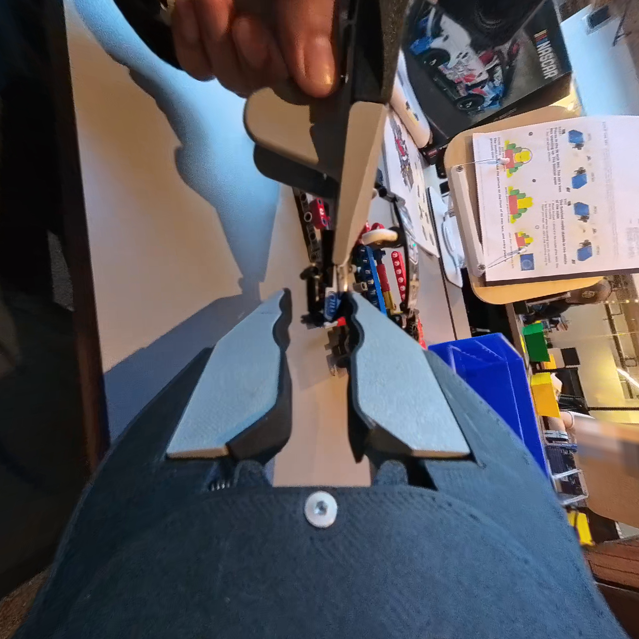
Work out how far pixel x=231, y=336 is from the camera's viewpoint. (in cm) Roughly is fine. The depth is 10 centimeters.
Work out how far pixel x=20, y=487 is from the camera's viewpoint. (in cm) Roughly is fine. The depth is 17 centimeters.
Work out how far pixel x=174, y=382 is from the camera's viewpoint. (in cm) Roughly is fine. The depth is 8 centimeters.
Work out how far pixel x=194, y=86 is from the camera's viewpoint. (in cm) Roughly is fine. The depth is 17 centimeters.
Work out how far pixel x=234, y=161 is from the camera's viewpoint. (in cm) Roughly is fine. The depth is 18 centimeters.
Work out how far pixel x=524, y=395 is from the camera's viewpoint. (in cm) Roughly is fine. The depth is 49 centimeters.
